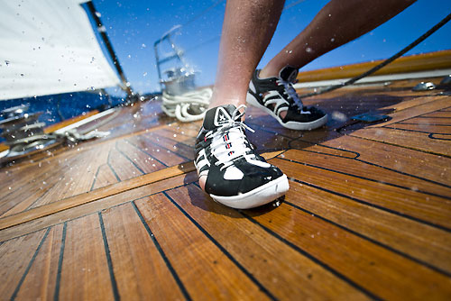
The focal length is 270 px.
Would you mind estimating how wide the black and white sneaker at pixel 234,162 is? Probably around 0.114m.
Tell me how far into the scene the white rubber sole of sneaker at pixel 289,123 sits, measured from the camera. Roughly 0.841m.
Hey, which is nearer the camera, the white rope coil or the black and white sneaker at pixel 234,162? It looks like the black and white sneaker is nearer.
